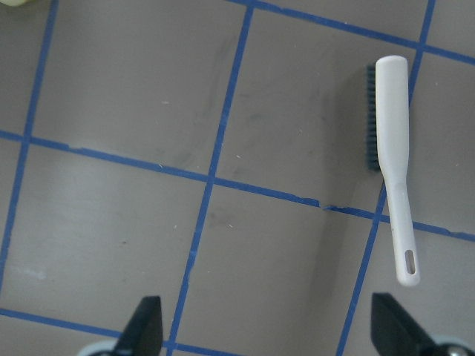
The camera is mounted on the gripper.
Query: Aligning with the brush handle at column 391, row 68. Lateral correction? Vertical correction? (in centimeters) Return JSON. Positive means right and up.
Result: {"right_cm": 16.9, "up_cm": 16.3}
Query: What's the along-axis gap between the gripper tips and the brush handle at column 391, row 68? (in centimeters) Return JSON.
Result: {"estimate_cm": 27.2}
